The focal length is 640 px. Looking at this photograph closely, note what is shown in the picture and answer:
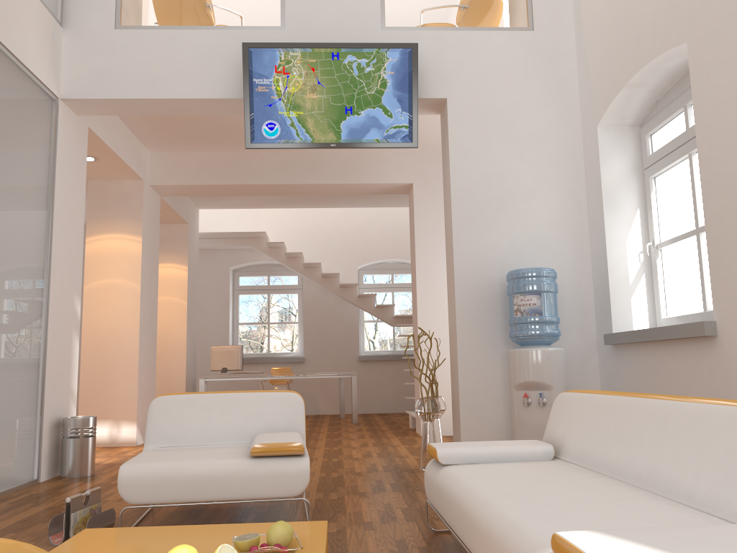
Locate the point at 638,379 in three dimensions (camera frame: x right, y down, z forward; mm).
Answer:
(1852, 703, 4373)

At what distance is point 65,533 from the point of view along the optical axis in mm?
2956

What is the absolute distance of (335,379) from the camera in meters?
11.2

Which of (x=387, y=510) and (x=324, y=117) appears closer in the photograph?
(x=387, y=510)

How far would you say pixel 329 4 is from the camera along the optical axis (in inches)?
212

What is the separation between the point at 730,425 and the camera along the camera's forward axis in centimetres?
179

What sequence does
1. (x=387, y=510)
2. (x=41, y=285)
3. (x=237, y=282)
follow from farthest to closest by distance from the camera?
(x=237, y=282), (x=41, y=285), (x=387, y=510)

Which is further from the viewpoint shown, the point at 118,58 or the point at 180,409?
the point at 118,58

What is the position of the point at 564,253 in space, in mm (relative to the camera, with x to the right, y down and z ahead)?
(1586, -183, 5161)

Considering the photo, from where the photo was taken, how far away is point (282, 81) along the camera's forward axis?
16.6ft

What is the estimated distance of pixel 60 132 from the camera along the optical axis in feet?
16.9

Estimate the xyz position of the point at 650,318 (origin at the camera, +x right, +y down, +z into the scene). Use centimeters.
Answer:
(213, 32, 480)

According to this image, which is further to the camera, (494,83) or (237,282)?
(237,282)

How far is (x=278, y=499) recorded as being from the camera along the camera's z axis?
311 cm

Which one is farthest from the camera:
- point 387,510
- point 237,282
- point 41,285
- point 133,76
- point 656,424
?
point 237,282

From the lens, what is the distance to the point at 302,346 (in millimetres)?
11649

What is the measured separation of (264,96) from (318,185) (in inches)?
107

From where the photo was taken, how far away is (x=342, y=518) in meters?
3.38

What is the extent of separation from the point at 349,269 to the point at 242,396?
25.6ft

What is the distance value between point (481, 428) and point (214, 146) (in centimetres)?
457

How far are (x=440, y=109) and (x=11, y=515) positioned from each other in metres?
4.31

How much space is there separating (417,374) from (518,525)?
5.83 m

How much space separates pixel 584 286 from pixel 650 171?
1003 millimetres
